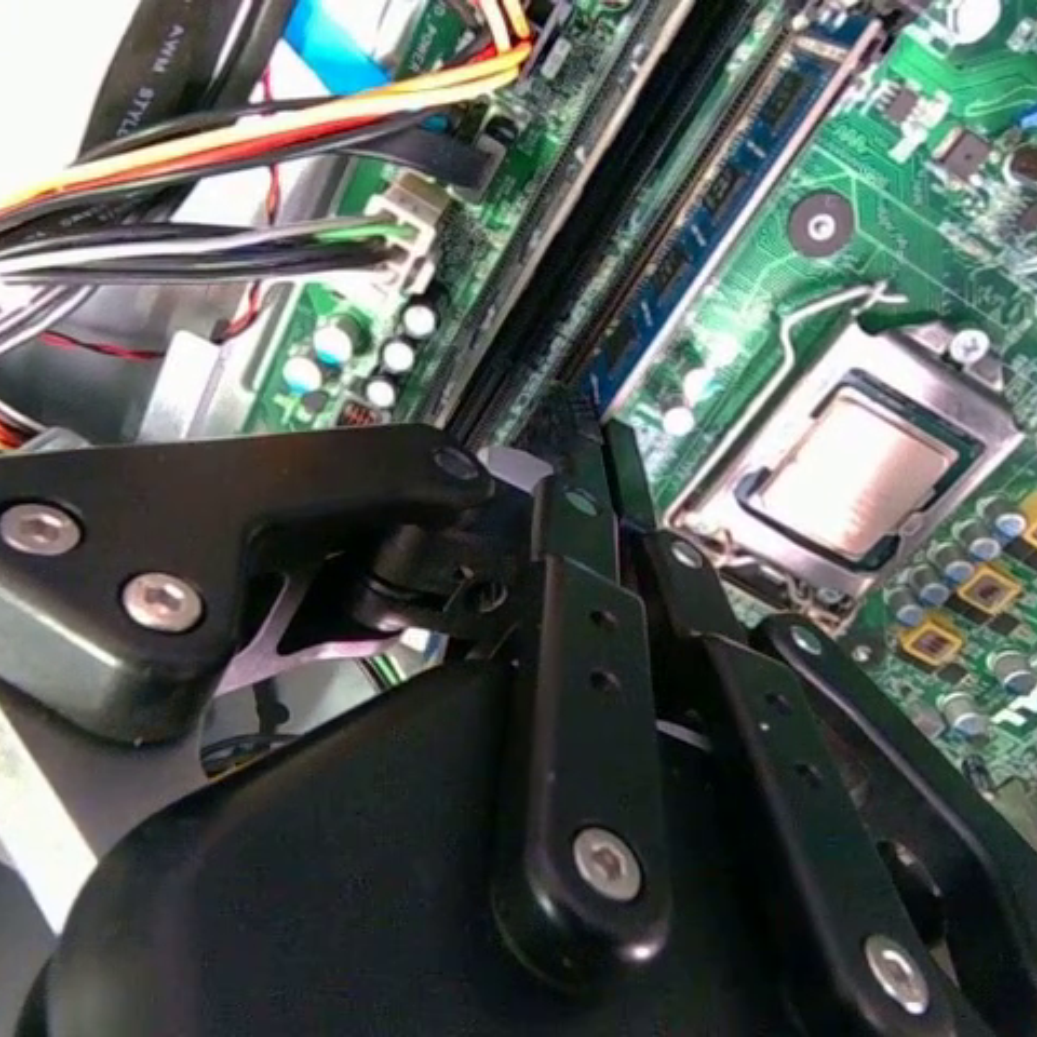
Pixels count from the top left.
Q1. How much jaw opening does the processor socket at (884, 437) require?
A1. It's about 5.6 cm across.

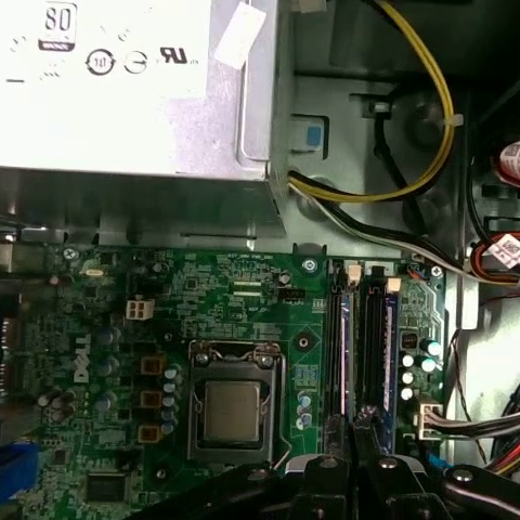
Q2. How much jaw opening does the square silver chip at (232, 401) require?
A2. It's about 3.0 cm across.

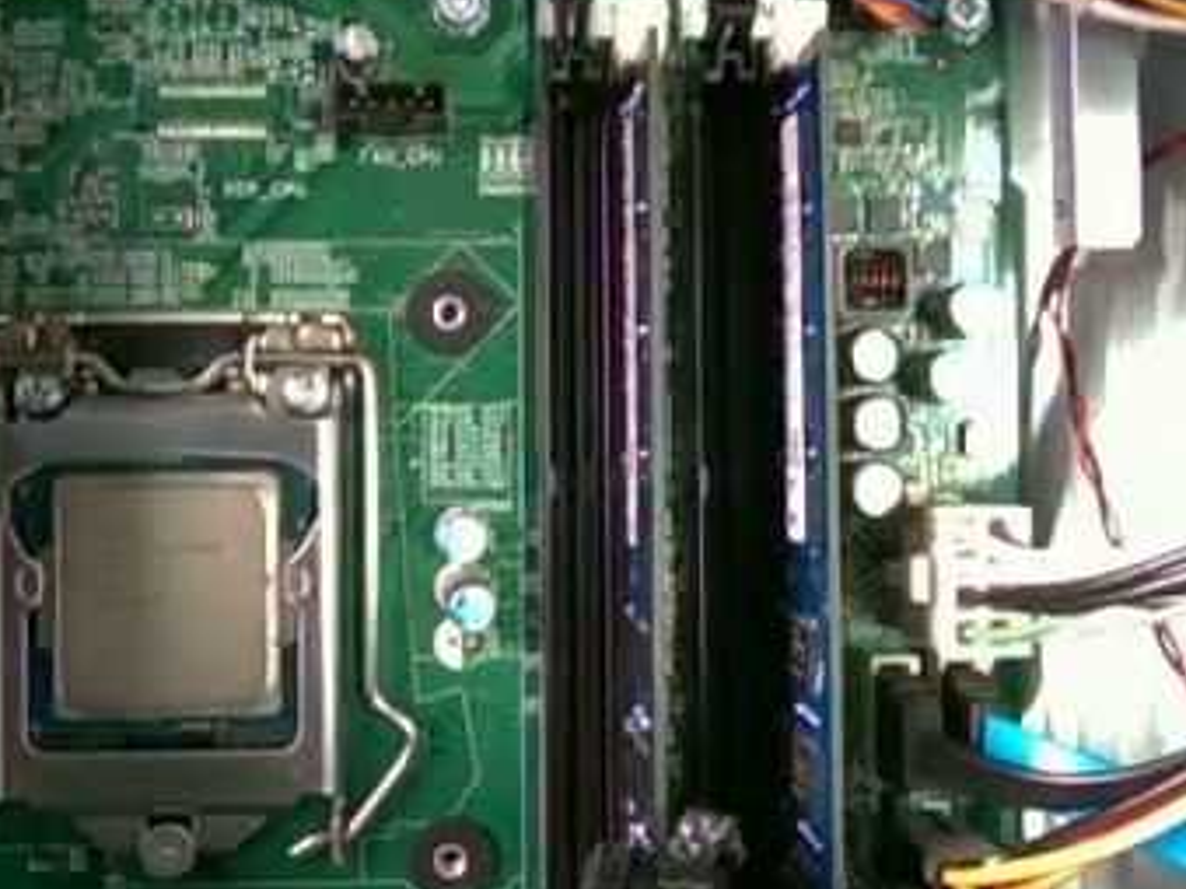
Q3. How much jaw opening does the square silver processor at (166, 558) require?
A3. It's about 2.9 cm across.

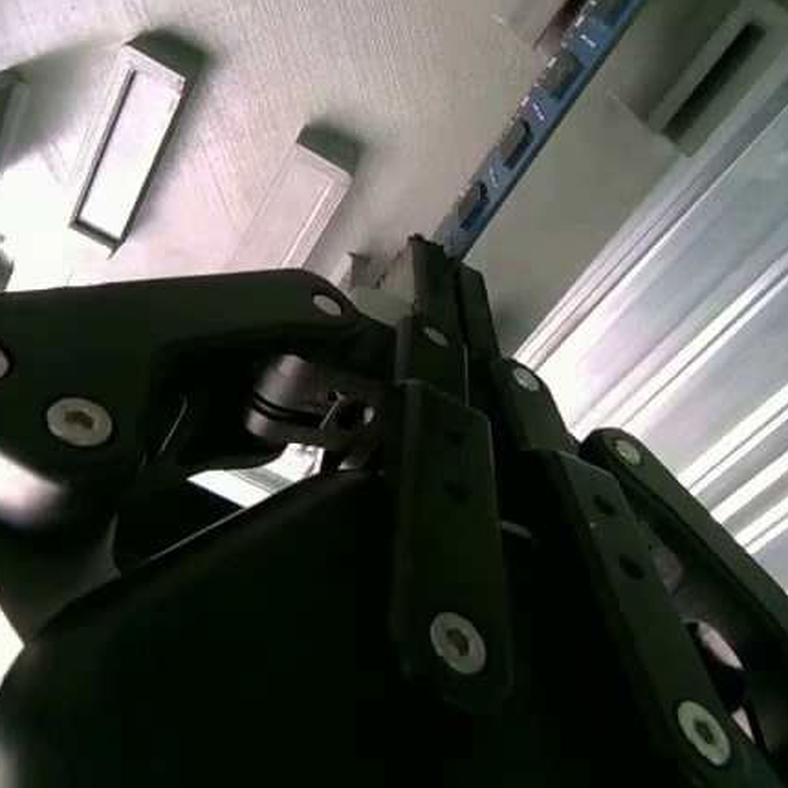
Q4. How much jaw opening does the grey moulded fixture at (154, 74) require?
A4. It's about 1.8 cm across.

